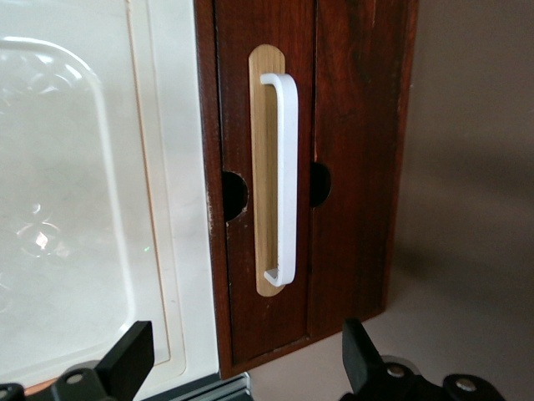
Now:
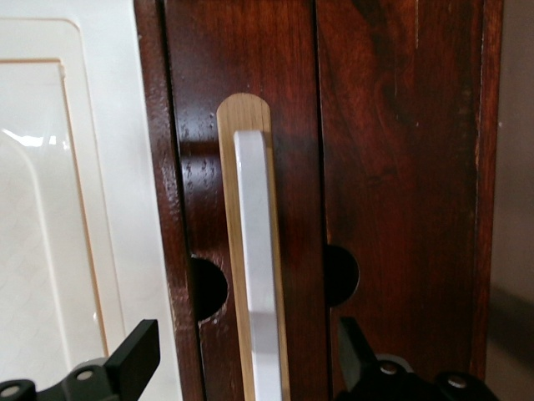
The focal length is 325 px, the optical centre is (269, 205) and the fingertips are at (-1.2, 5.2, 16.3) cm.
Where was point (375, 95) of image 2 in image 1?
[348, 57]
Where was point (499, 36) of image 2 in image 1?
[415, 26]
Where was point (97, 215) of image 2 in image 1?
[153, 135]
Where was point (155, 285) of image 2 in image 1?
[196, 194]
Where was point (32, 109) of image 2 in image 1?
[99, 34]
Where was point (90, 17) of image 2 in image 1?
out of view
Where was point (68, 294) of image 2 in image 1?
[125, 204]
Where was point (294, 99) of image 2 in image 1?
[299, 54]
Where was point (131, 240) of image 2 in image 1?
[180, 157]
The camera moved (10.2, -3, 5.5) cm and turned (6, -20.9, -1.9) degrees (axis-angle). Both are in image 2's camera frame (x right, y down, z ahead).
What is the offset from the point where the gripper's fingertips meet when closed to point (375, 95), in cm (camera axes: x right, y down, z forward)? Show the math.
In image 1: (348, 57)
Lens distortion: small
Without the rotation = (348, 57) rotated by (-6, 20.9, 1.9) degrees = (491, 80)
Shift in x = 491 − 375 = 116 px
Pixels from centre = 491 − 269 = 222 px
Depth = (focal length × move right − pixels from centre × move ahead) / shift = (325 × 10.2 − 222 × 5.5) / 116 = (3315 − 1221) / 116 = 2094 / 116 = 18.1 cm
Right of the camera = (x − centre x) × depth / focal length = (375 − 269) × 18.1 / 325 = 5.9 cm
Down from the camera = (y − centre y) × depth / focal length = (95 − 205) × 18.1 / 325 = -6.1 cm
From the fingertips = (right, down, depth) − fingertips = (5.9, -6.1, 18.1) − (-1.2, 5.2, 16.3) = (7.1, -11.3, 1.8) cm
Is that point where the fingertips would close? no
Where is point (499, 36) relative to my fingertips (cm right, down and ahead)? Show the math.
In image 1: (415, 26)
Lens distortion: small
Without the rotation = (415, 26) rotated by (-6, 20.9, 1.9) degrees = (586, 34)
Shift in x = 586 − 499 = 87 px
Pixels from centre = 586 − 269 = 317 px
Depth = (focal length × move right − pixels from centre × move ahead) / shift = (325 × 10.2 − 317 × 5.5) / 87 = (3315 − 1743.5) / 87 = 1571.5 / 87 = 18.1 cm
Right of the camera = (x − centre x) × depth / focal length = (499 − 269) × 18.1 / 325 = 12.8 cm
Down from the camera = (y − centre y) × depth / focal length = (36 − 205) × 18.1 / 325 = -9.4 cm
From the fingertips = (right, down, depth) − fingertips = (12.8, -9.4, 18.1) − (-1.2, 5.2, 16.3) = (14.0, -14.6, 1.8) cm
Is that point where the fingertips would close? no
